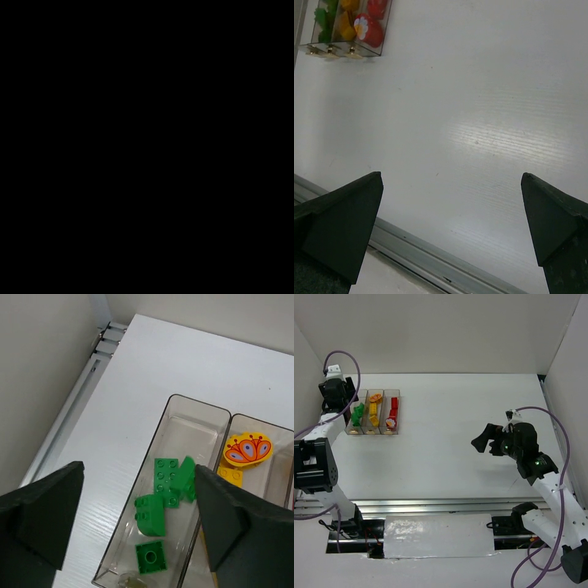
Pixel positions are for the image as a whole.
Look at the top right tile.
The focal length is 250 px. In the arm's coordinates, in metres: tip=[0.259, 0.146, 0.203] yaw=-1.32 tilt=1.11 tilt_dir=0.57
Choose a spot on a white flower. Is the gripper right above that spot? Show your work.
White flower: at (363, 27)
Where the gripper would land: (537, 181)
Gap right in the image ≈ -0.301 m
Gap up in the image ≈ 0.294 m
Image right, in the arm's axes = (cos(yaw), sin(yaw)) = (cos(-1.32), sin(-1.32)) = (0.248, -0.969)
Image up, in the arm's axes = (-sin(yaw), cos(yaw)) = (0.969, 0.248)
Move = gap right × image right + gap up × image up = -0.301 × (0.248, -0.969) + 0.294 × (0.969, 0.248) = (0.210, 0.365) m
Target = tip + move = (0.259, 0.146) + (0.210, 0.365) = (0.469, 0.511) m
Distance to move = √(0.210² + 0.365²) = 0.421 m
Lined up (within 0.02 m)? 0.421 ≥ 0.02, so no
